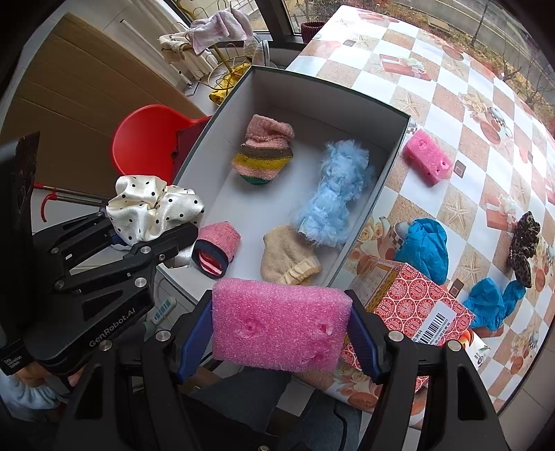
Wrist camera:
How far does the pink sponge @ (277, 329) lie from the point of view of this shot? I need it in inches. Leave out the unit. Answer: 3.9
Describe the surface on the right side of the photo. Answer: It is a table covered with a checked cloth printed with starfish and shells.
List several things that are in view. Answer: In view are a grey bin holding soft items, a fluffy blue item, a large pink object, a red patterned box, bright blue cloths, a red plastic seat and black gripper parts.
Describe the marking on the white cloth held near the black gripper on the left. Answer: The white cloth has small dark polka dots.
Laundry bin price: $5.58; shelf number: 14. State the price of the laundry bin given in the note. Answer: The laundry bin's price is $5.58.
